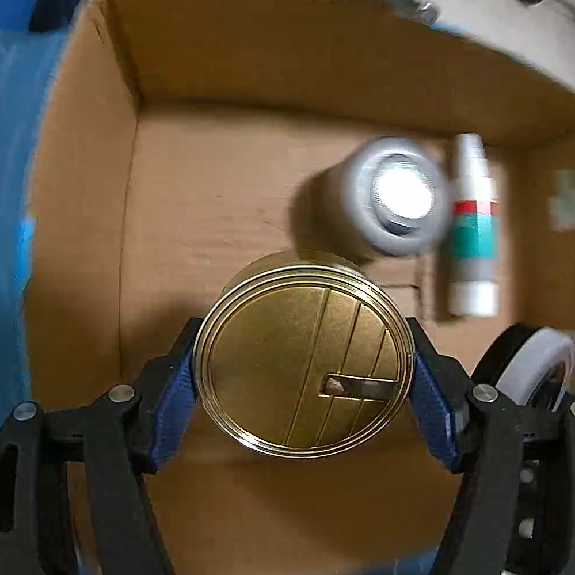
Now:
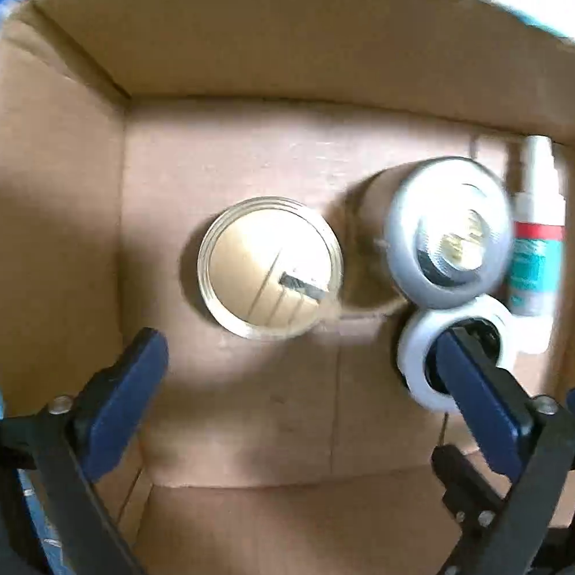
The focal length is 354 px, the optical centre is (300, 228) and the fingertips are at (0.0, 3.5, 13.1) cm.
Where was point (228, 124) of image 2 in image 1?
[219, 124]
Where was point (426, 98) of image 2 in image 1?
[376, 104]
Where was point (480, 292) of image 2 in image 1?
[425, 243]
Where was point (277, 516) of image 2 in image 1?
[259, 491]
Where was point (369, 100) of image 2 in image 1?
[330, 108]
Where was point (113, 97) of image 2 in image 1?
[134, 97]
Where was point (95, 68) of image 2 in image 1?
[131, 69]
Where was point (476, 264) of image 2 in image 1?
[421, 213]
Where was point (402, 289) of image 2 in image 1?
[360, 240]
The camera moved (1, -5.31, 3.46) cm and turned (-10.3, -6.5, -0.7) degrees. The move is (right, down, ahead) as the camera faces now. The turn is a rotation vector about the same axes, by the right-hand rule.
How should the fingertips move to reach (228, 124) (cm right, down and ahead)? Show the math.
In image 1: (219, 124)
Lens distortion: small
Without the rotation = (219, 124) rotated by (10.3, 6.5, 0.7) degrees = (258, 52)
Parallax in y = 52 - 124 = -72 px
Pixels from centre = 52 - 228 = -176 px
Depth = (focal length × move down - pixels from centre × move ahead) / parallax = (354 × (-5.31) - (-176) × 3.46) / (-72) = (-1879.74 - (-608.96)) / (-72) = -1270.78 / (-72) = 17.6 cm
Right of the camera ≈ -3.8 cm
Down from the camera ≈ -5.4 cm
From the fingertips = (right, down, depth) - fingertips = (-3.8, -5.4, 17.6) - (0.0, 3.5, 13.1) = (-3.8, -8.9, 4.5) cm
Is that point where the fingertips would close? no
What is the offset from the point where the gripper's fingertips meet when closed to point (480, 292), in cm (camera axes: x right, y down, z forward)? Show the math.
In image 1: (425, 243)
Lens distortion: significant, but it mostly cancels in the depth
Without the rotation = (425, 243) rotated by (10.3, 6.5, 0.7) degrees = (474, 180)
Parallax in y = 180 - 292 = -112 px
Pixels from centre = 180 - 228 = -48 px
Depth = (focal length × move down - pixels from centre × move ahead) / parallax = (354 × (-5.31) - (-48) × 3.46) / (-112) = (-1879.74 - (-166.08)) / (-112) = -1713.66 / (-112) = 15.3 cm
Right of the camera ≈ 8.7 cm
Down from the camera ≈ 3.1 cm
From the fingertips = (right, down, depth) - fingertips = (8.7, 3.1, 15.3) - (0.0, 3.5, 13.1) = (8.7, -0.4, 2.2) cm
Is that point where the fingertips would close? no
